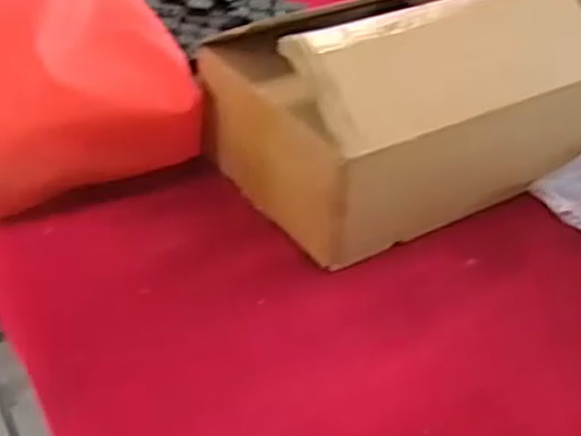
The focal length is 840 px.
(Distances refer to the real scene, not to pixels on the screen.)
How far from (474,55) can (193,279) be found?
0.324 meters

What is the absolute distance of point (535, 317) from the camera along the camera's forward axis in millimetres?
706

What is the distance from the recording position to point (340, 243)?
0.729m

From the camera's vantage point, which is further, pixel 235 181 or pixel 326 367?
pixel 235 181

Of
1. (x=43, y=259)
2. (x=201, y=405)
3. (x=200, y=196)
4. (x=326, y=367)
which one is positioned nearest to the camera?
(x=201, y=405)

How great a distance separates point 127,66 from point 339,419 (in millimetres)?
404

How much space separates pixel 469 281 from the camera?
0.746 meters

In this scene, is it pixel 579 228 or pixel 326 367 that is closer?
pixel 326 367

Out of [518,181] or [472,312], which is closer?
[472,312]

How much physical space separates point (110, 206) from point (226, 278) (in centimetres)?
14.8

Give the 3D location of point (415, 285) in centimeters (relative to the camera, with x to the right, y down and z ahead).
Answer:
(11.1, 6.1, 74.2)

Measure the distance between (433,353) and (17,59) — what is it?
0.467 metres

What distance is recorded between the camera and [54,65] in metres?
0.792

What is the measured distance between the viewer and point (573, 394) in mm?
643

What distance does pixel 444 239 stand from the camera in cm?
79.2

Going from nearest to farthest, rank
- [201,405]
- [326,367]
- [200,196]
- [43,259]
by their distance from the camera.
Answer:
[201,405], [326,367], [43,259], [200,196]

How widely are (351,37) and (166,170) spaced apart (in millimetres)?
229

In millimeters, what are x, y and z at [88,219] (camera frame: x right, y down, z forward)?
(-186, 2, 772)

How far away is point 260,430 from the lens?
0.588 metres

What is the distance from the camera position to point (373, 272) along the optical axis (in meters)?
0.751

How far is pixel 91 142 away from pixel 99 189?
4.7cm

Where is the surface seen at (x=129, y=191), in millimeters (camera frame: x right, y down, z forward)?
(-156, -25, 810)

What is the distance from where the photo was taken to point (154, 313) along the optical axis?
2.217 feet
